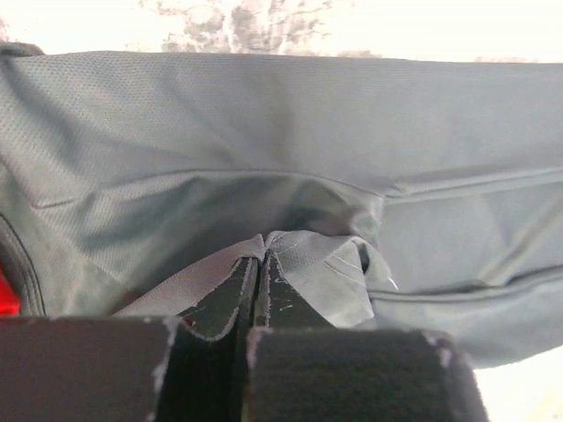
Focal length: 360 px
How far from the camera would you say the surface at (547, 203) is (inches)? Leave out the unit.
11.1
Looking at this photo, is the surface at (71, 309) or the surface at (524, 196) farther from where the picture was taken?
surface at (524, 196)
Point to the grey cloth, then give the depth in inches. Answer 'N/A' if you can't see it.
(301, 255), 7.2 inches
